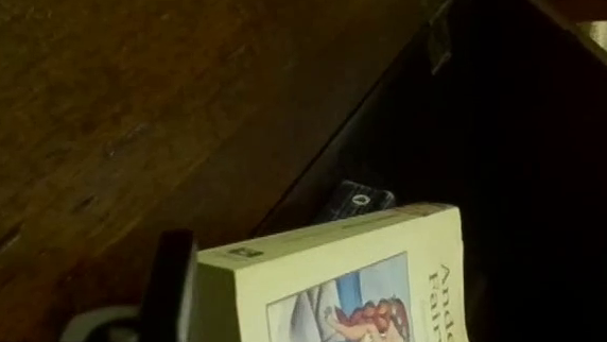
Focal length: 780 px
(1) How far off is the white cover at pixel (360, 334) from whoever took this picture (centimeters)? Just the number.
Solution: 26.5
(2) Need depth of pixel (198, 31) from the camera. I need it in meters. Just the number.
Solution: 0.274
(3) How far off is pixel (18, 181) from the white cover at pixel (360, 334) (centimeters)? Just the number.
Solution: 12.4
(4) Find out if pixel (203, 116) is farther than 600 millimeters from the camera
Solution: No
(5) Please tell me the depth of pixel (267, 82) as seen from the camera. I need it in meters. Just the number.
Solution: 0.316
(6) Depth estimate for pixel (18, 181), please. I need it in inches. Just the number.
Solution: 8.0
